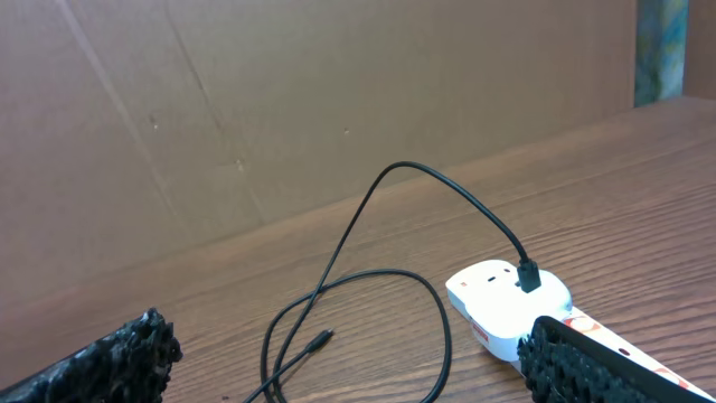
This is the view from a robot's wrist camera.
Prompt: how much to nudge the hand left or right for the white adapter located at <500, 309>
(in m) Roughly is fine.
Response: Roughly 0.10 m right for the white adapter located at <500, 309>.

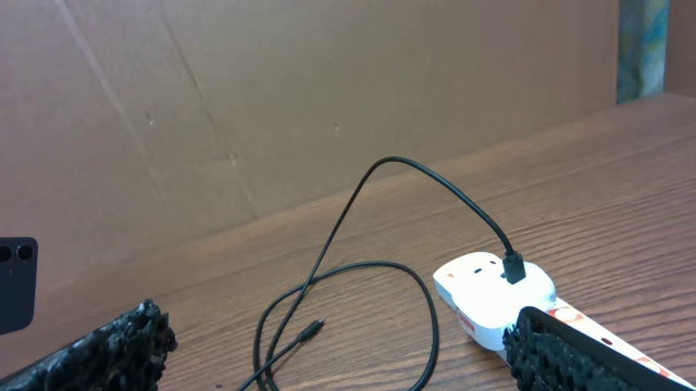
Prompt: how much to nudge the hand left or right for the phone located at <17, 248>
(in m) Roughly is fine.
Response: Roughly 0.26 m left for the phone located at <17, 248>.

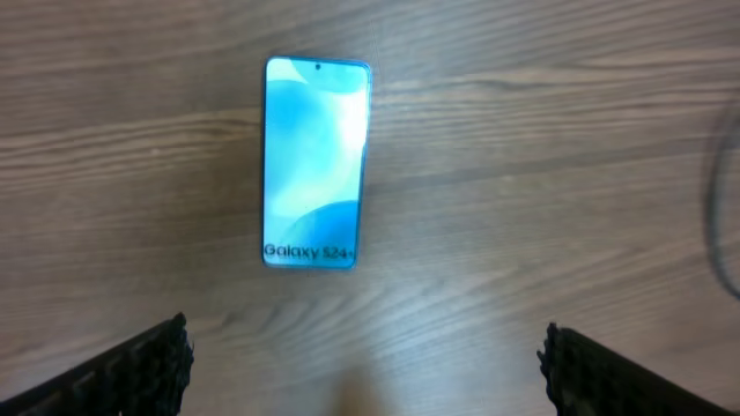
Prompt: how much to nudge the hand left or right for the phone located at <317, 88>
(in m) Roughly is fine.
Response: Roughly 0.04 m left for the phone located at <317, 88>.

